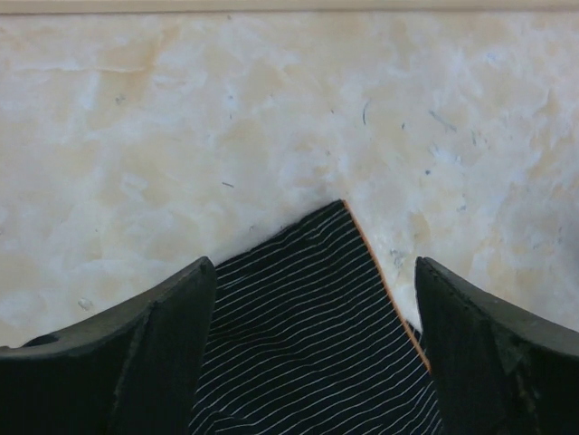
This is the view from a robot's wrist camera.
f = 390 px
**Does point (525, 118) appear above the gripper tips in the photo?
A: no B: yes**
B: yes

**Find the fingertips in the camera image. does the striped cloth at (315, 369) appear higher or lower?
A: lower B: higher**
A: lower

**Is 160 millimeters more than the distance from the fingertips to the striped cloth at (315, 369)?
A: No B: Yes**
B: Yes

